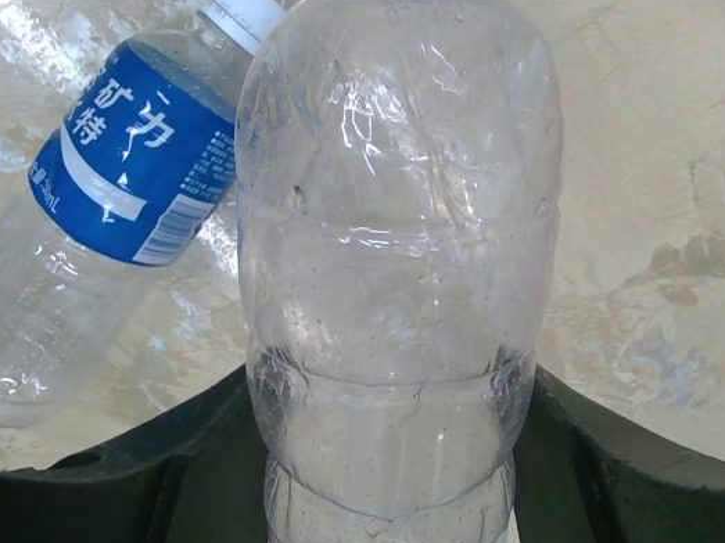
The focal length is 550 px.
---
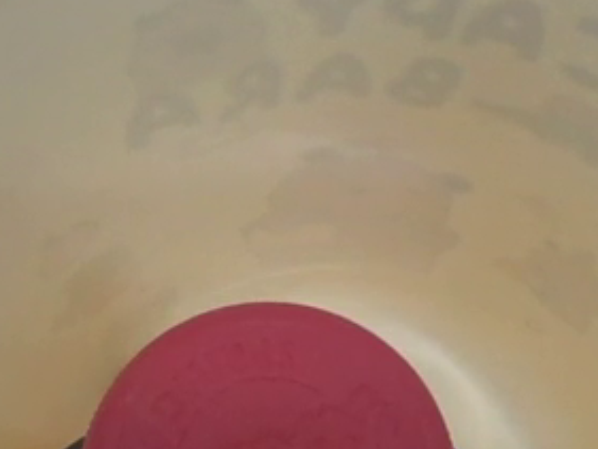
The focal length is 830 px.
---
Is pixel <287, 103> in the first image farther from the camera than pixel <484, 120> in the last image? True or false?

false

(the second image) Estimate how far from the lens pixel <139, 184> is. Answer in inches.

8.6 inches

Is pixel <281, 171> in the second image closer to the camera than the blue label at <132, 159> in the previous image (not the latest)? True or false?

false

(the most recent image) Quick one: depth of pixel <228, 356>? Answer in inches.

4.1 inches

